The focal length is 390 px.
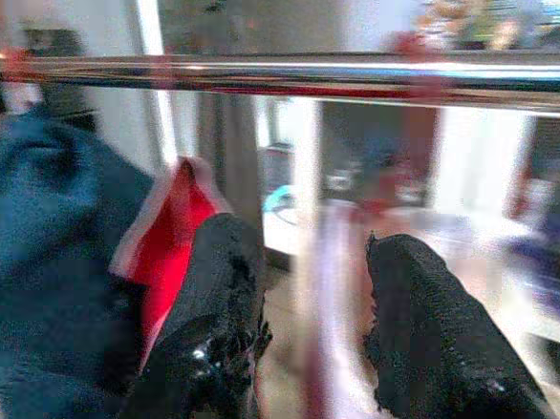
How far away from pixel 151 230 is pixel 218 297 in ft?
0.734

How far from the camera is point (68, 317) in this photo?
0.274 m

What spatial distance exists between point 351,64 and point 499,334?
0.140 m

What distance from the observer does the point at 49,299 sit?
10.45 inches

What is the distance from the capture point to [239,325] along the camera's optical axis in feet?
0.217

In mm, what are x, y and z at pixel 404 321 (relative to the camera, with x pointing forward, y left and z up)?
(77, -25, -22)

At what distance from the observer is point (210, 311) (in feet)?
0.211

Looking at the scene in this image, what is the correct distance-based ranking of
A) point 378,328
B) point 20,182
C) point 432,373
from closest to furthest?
point 432,373
point 378,328
point 20,182

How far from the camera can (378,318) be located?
9.3 cm

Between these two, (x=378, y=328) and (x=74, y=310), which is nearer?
(x=378, y=328)

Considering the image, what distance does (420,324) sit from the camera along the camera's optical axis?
70 millimetres

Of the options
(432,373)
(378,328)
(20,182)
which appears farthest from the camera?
(20,182)

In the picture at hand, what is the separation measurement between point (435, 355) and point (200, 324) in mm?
39

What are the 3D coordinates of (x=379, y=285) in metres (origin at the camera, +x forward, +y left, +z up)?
(0.094, -0.024, -0.019)

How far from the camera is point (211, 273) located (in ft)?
0.238

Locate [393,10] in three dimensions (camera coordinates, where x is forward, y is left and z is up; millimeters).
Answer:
(834, -244, 430)

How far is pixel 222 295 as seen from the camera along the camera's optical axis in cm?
6.8

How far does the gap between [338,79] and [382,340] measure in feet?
0.424

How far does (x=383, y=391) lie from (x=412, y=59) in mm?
130

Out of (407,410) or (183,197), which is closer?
(407,410)

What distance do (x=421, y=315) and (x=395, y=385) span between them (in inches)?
0.75

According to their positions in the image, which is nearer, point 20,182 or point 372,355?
point 372,355

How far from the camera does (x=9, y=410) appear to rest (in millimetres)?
218
